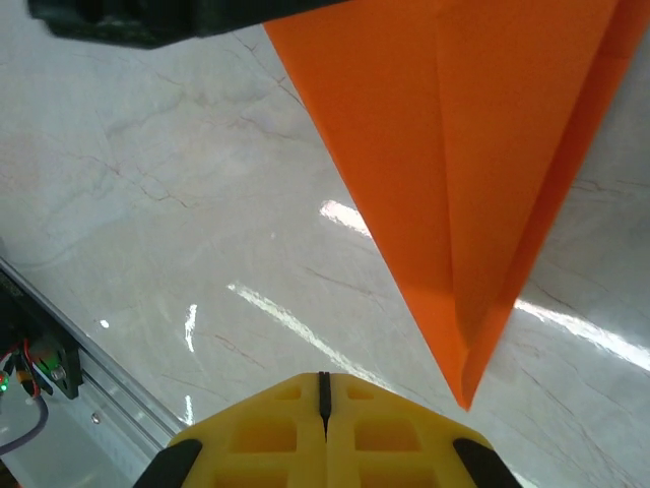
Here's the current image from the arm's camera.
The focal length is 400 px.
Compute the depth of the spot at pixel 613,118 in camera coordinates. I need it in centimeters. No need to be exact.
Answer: ~8 centimeters
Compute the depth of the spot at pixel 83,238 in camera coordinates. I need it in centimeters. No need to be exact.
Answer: ~25 centimeters
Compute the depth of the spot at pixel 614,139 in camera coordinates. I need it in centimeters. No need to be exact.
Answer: ~8 centimeters
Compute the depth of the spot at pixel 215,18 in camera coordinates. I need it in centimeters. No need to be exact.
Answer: ~6 centimeters
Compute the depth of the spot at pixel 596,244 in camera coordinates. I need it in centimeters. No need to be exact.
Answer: ~9 centimeters
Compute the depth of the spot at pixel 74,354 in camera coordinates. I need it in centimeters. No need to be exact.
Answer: ~32 centimeters
